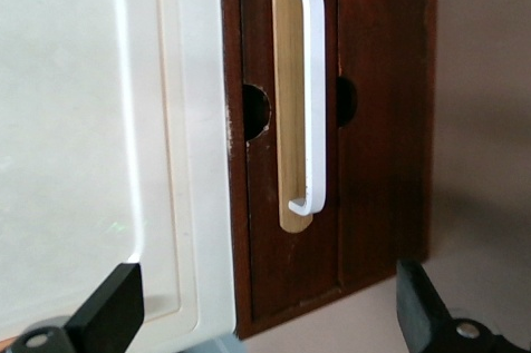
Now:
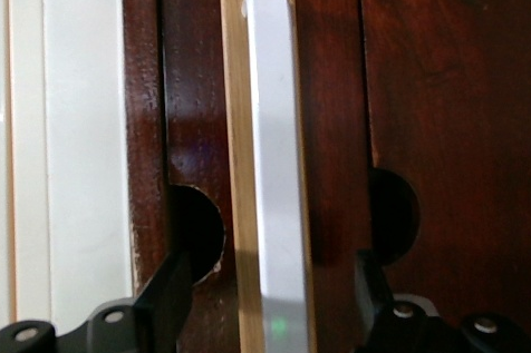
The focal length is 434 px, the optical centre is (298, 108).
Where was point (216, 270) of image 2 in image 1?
[266, 130]
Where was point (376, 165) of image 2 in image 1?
[340, 75]
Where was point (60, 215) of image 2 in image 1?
[189, 101]
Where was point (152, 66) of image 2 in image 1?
[236, 17]
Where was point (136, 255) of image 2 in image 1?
[230, 122]
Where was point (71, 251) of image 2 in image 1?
[195, 121]
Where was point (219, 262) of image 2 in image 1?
[267, 125]
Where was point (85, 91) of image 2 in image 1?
[200, 31]
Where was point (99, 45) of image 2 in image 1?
[208, 3]
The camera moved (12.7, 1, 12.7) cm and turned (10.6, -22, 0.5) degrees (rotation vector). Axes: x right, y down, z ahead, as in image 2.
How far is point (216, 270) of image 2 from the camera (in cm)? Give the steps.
Match in image 1: (266, 130)
Lens distortion: small
With the camera's turn undone = (266, 130) rotated by (-10.6, 22, -0.5) degrees = (440, 216)
Disparity in x = 440 - 216 = 224 px
Pixels from centre = 440 - 298 = 142 px
Depth = (focal length × move right - pixels from centre × move ahead) / disparity = (434 × 12.7 - 142 × 12.7) / 224 = (5511.8 - 1803.4) / 224 = 3708.4 / 224 = 16.6 cm
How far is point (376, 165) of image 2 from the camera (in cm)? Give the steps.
Match in image 1: (340, 75)
Lens distortion: small
With the camera's turn undone = (340, 75) rotated by (-10.6, 22, -0.5) degrees = (525, 156)
Disparity in x = 525 - 376 = 149 px
Pixels from centre = 525 - 298 = 227 px
Depth = (focal length × move right - pixels from centre × move ahead) / disparity = (434 × 12.7 - 227 × 12.7) / 149 = (5511.8 - 2882.9) / 149 = 2628.9 / 149 = 17.6 cm
